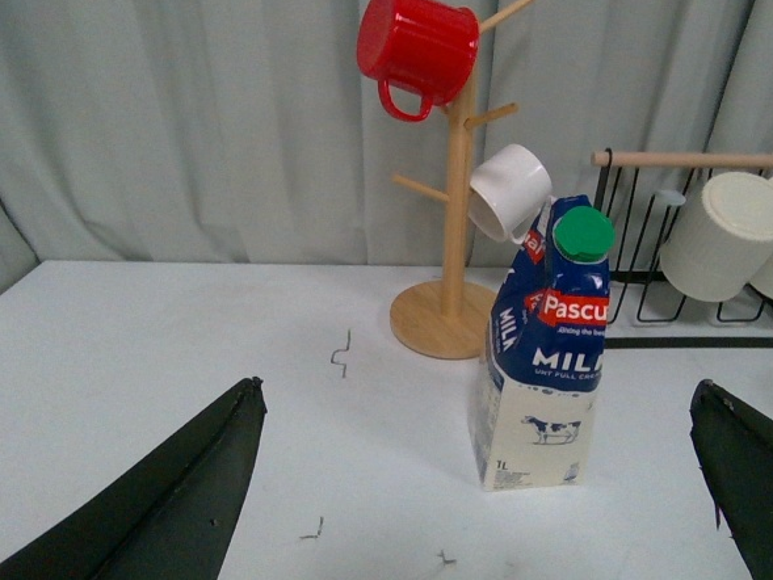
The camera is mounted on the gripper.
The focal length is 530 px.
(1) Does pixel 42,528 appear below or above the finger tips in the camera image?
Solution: Below.
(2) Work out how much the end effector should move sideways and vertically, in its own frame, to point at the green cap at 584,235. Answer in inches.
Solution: 3.1 inches to the right / 2.1 inches down.
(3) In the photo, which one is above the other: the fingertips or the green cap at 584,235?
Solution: The green cap at 584,235.
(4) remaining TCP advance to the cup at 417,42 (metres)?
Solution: 0.313 metres.
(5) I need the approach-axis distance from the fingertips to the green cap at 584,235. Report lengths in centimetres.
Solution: 17.4 centimetres.
